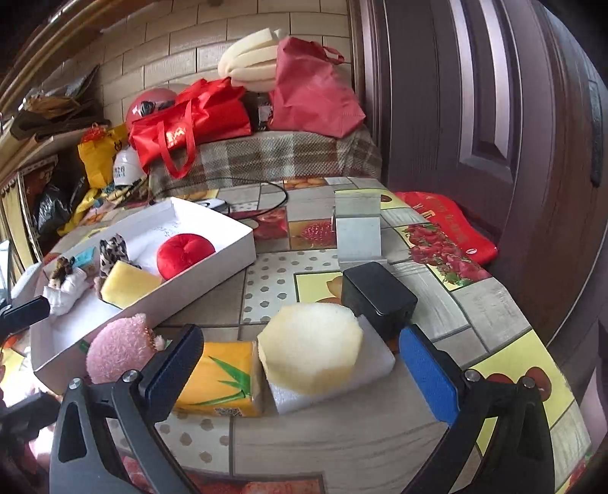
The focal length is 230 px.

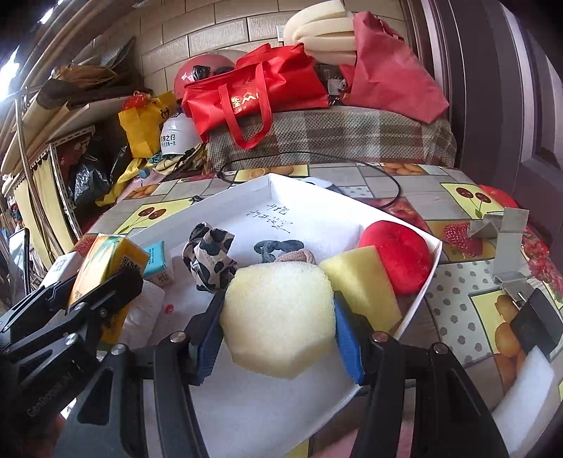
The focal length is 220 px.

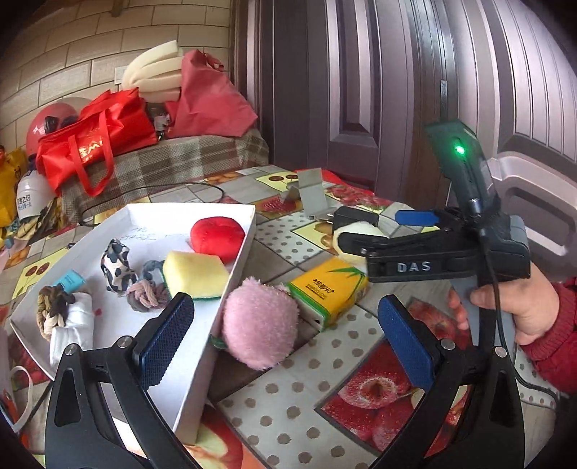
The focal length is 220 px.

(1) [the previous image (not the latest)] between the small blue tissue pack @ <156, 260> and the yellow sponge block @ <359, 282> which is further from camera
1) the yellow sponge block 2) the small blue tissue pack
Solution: 2)
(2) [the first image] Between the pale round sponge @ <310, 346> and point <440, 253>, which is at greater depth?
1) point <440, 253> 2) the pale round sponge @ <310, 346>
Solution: 1)
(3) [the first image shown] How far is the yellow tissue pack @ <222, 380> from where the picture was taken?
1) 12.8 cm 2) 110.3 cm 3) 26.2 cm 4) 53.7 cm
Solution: 1)
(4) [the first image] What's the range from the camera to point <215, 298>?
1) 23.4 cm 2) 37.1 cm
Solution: 1)
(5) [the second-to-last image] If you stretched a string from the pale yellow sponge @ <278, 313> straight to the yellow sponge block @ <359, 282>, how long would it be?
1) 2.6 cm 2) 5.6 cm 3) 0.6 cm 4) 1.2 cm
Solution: 2)
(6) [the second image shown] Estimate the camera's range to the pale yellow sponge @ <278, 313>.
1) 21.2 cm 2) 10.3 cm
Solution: 2)
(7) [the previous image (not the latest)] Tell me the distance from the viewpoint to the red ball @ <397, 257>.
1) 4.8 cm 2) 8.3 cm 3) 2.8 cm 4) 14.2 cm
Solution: 4)
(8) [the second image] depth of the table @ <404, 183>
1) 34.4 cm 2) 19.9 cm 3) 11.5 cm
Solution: 1)
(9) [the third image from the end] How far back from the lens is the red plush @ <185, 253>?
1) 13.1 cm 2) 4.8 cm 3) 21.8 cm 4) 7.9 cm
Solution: 3)
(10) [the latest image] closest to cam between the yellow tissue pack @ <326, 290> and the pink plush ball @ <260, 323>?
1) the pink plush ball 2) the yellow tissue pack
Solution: 1)
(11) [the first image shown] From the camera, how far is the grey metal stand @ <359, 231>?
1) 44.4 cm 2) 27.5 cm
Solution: 2)
